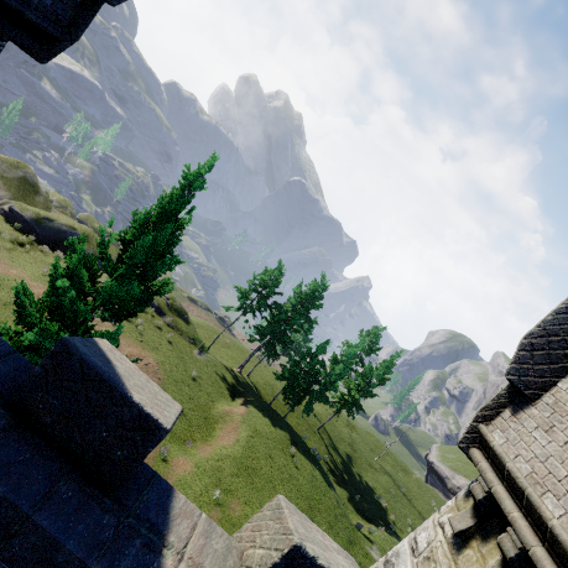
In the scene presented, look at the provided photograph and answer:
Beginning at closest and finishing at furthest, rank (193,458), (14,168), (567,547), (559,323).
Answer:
(567,547), (559,323), (193,458), (14,168)

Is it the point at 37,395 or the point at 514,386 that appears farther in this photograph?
the point at 514,386

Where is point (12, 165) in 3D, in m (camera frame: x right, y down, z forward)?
(-29.21, -12.78, 44.21)

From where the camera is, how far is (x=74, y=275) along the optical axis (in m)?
9.84

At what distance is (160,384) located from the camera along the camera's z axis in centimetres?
3046

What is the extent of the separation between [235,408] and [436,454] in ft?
168

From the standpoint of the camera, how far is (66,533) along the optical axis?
3.41 m

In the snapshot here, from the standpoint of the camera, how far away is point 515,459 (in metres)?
5.26

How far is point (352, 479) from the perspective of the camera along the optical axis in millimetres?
42495

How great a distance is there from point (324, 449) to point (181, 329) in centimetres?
2041

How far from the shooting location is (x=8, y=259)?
3393 cm

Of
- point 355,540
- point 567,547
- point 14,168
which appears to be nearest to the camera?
point 567,547

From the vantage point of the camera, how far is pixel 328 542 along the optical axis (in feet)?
15.5

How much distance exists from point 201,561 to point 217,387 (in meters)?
32.9

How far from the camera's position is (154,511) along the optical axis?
4172 millimetres

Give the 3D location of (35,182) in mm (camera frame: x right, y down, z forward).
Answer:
(-27491, -11185, 45207)

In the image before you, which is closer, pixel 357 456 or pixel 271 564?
pixel 271 564

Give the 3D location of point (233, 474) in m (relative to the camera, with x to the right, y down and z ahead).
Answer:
(-3.30, 12.50, 25.76)

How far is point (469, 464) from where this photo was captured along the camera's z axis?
66433 mm

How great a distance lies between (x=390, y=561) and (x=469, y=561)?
163cm

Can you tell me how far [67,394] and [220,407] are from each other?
30.8m

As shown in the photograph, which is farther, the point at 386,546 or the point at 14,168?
the point at 14,168

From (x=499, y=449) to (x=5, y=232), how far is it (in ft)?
143
